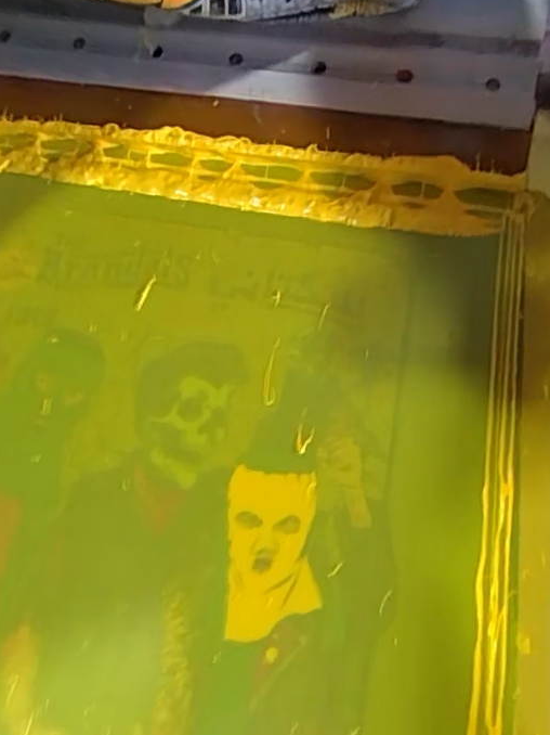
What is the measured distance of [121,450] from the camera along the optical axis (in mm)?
315

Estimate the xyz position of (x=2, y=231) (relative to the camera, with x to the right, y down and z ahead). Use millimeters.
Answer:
(-159, -79, 375)

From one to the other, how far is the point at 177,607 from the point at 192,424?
8.7 cm

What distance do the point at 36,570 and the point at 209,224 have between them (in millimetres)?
207

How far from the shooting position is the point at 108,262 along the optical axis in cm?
36.7

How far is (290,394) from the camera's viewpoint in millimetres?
329

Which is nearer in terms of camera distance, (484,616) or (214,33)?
(484,616)

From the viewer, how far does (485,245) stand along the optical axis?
0.369 m

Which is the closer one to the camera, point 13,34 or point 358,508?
point 358,508

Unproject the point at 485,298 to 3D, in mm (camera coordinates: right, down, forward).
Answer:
(112, -37, 353)

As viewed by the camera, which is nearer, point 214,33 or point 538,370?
point 538,370

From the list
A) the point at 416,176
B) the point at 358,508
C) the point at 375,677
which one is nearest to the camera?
the point at 375,677

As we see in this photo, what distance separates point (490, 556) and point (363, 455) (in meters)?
0.072

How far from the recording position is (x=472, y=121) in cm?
37.8

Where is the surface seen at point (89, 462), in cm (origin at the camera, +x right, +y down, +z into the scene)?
(-9.0, 4.6, 31.1)

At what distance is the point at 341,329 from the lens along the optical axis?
344 millimetres

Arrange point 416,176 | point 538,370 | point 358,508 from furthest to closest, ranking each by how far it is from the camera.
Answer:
point 416,176 → point 538,370 → point 358,508

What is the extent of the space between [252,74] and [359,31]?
6.7 cm

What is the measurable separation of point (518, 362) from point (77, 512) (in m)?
0.230

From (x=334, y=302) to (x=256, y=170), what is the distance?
0.106 m

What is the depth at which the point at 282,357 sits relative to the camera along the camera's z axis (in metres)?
0.339

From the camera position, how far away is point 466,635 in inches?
10.95

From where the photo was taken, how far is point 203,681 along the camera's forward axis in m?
0.270
